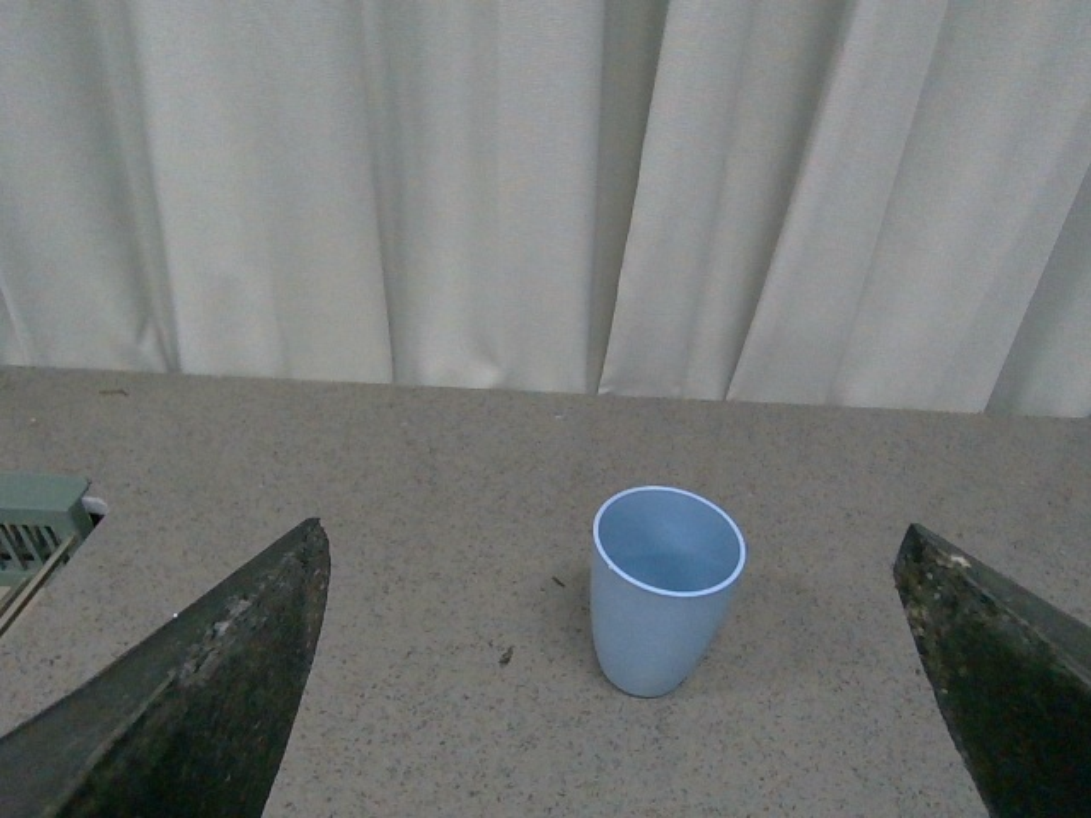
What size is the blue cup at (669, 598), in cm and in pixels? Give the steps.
Real span ~ 11.3 cm
Endpoints: (669, 488), (669, 691)
Apparent span = 691 - 488 = 203 px
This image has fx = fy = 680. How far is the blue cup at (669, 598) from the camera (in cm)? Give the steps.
Distance = focal length * real span / apparent span = 680 * 11.3 / 203 = 37.9 cm
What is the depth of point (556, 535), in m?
0.496
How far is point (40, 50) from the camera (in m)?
0.508
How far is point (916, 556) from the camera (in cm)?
9.5
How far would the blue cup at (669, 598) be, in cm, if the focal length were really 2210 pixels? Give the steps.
Distance = focal length * real span / apparent span = 2210 * 11.3 / 203 = 123.0 cm
